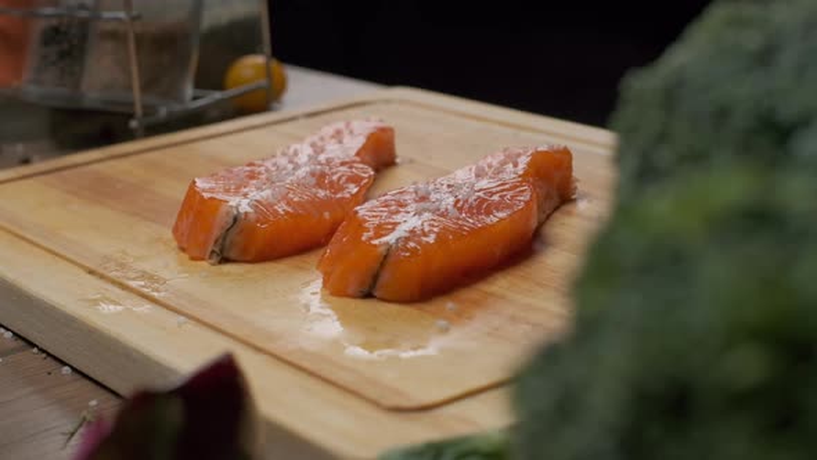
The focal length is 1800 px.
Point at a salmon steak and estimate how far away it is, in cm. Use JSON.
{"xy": [446, 226], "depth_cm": 76.2}
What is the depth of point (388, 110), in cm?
99.3
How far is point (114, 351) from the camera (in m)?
0.699
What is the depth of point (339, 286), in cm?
74.3
